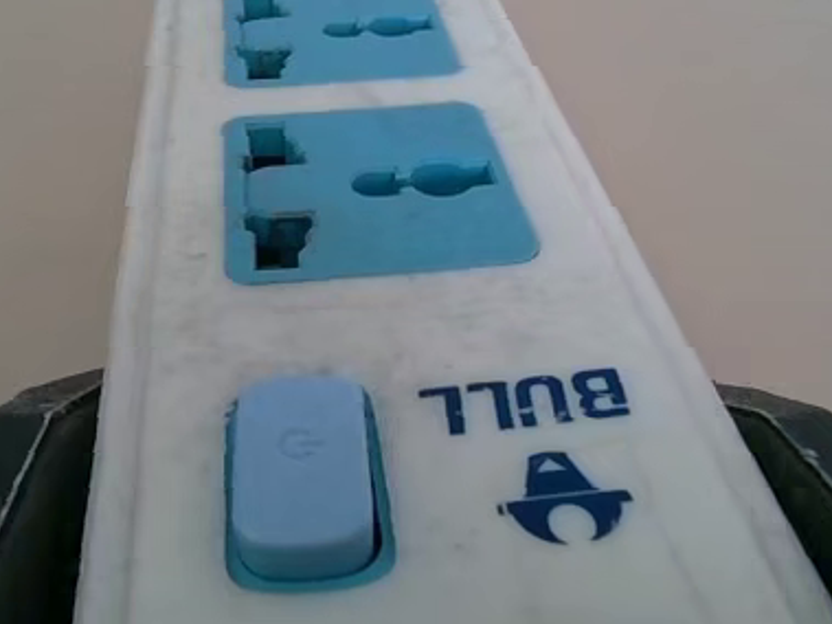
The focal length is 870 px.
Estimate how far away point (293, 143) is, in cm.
10.1
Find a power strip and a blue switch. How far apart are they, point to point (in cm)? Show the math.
Power strip: pixel (433, 508), depth ≈ 6.5 cm
Blue switch: pixel (308, 497), depth ≈ 6.2 cm
Gap across the image ≈ 0.9 cm
Depth gap = 6.5 − 6.2 = 0.3 cm
Distance = √(gap across the image² + depth gap²) = √(0.9² + 0.3²) = 0.9 cm
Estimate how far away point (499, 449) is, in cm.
6.8
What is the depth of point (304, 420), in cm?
6.6
